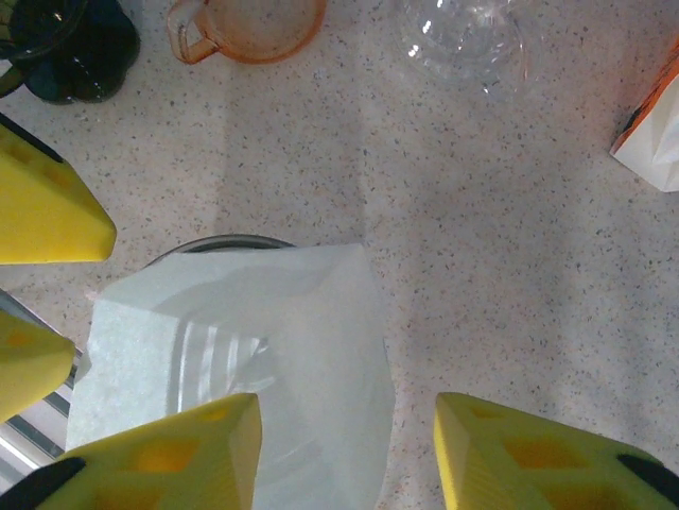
In a straight line, how far is the orange cup near (249, 21) from the fingertips?
Answer: The orange cup near (249, 21) lies roughly 33.0 cm from the fingertips.
